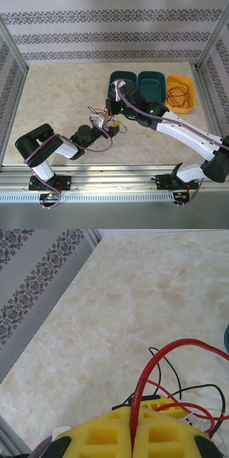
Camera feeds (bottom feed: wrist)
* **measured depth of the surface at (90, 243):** 30 inches
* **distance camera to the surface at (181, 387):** 14 inches
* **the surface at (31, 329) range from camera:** 27 inches
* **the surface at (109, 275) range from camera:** 24 inches
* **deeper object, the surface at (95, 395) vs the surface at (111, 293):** the surface at (111, 293)
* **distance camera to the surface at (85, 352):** 20 inches
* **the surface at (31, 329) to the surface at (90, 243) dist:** 16 inches
